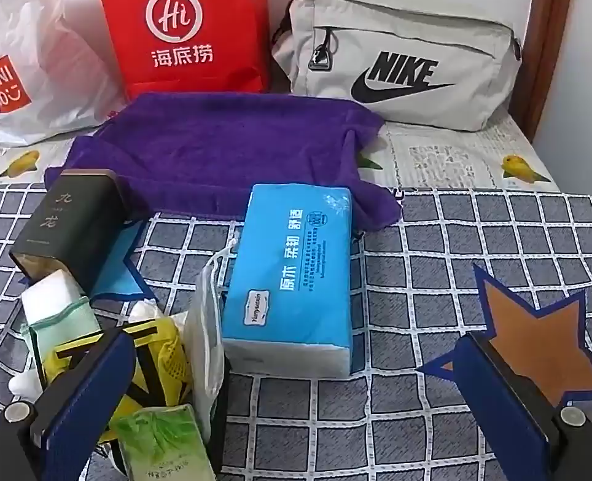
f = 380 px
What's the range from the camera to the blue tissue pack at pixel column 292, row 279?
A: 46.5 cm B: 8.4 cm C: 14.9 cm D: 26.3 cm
D
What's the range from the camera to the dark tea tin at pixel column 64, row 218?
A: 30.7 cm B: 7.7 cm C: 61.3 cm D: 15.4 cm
A
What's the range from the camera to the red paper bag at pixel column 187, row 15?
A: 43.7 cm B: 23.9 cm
A
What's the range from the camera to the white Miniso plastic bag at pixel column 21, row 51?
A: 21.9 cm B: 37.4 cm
B
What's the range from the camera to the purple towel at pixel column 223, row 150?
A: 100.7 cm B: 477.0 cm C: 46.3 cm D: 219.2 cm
C
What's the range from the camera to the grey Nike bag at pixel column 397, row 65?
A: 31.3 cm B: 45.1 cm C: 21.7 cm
B
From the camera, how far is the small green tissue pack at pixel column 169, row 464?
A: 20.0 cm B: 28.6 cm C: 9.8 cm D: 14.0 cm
A
